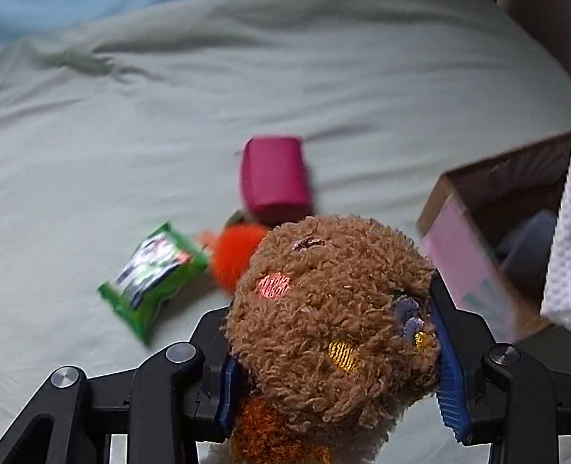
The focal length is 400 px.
Query: i need the depth for the spot at (x=161, y=370)
I need it in millimetres.
Result: 77 millimetres
Query: How much farther than the spot at (x=294, y=375) is the spot at (x=353, y=128) from the camera (millimetres)?
Result: 431 millimetres
Query: At what distance from the camera does the spot at (x=537, y=76) appear (millimetres)?
Result: 569 millimetres
Query: Does the spot at (x=201, y=405) appear closer to the camera than the spot at (x=447, y=149) in this picture? (yes/no)
Result: yes
Query: From this vantage point, how far off is the spot at (x=173, y=226) (millimetres)?
Result: 439 millimetres
Query: From the spot at (x=161, y=370), how far is the spot at (x=294, y=375) (millimetres)?
Result: 27 millimetres
